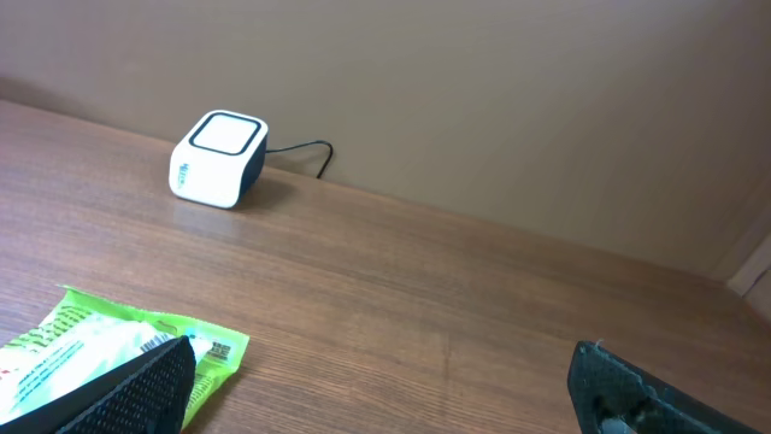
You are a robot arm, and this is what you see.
Range to the larger green snack pouch located at (94, 332)? I need it in millimetres.
Answer: 251 millimeters.
Give me the side offset to the larger green snack pouch located at (94, 332), measured from the fingertips. I need it in millimetres.
Answer: 187 millimeters left.
